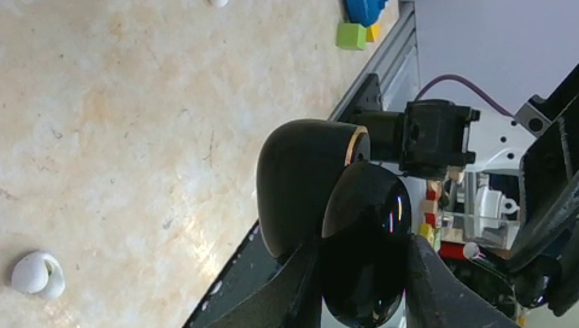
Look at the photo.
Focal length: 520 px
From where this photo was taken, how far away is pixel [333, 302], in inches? 5.3
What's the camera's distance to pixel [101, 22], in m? 0.308
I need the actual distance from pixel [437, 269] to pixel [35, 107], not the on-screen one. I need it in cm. 23.2
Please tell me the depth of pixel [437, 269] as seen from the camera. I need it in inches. 4.5
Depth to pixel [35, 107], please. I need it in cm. 27.8
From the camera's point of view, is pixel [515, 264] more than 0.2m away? Nope
